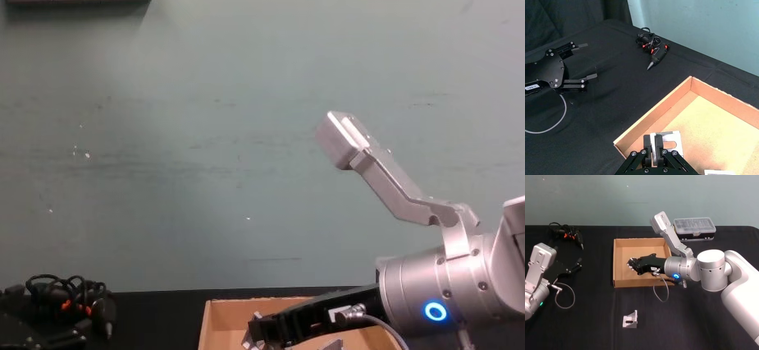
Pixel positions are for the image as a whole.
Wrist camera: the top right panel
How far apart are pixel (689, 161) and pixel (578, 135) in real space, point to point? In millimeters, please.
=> 210 mm
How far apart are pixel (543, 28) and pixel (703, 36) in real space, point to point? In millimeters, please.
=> 751 mm
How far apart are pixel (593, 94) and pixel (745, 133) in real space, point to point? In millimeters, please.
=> 323 mm
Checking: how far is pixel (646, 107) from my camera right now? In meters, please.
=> 0.311 m
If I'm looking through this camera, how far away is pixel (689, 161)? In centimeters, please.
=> 22.5 cm
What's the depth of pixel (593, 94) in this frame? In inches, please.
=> 14.0 in
